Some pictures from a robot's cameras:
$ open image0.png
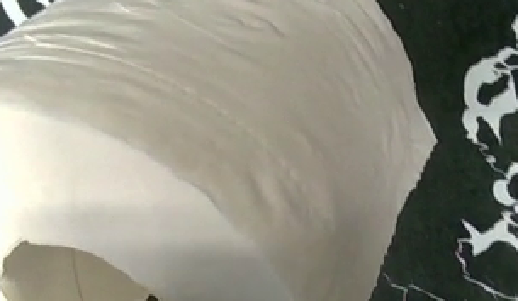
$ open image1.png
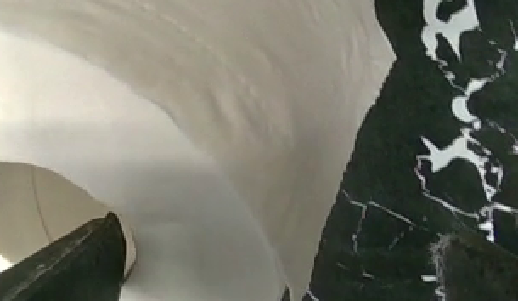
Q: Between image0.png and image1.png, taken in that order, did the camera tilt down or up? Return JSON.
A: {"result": "down"}
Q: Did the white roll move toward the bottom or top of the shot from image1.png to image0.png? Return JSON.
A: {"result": "bottom"}
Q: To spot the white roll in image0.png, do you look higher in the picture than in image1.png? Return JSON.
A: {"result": "no"}
